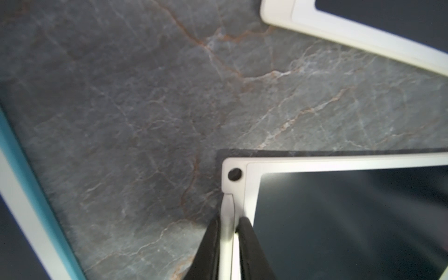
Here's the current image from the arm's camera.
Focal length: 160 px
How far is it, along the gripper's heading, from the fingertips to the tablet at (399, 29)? Still 2.6 cm.
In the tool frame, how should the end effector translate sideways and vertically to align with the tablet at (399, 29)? It's 8.3 cm right and 9.8 cm up in the gripper's frame.
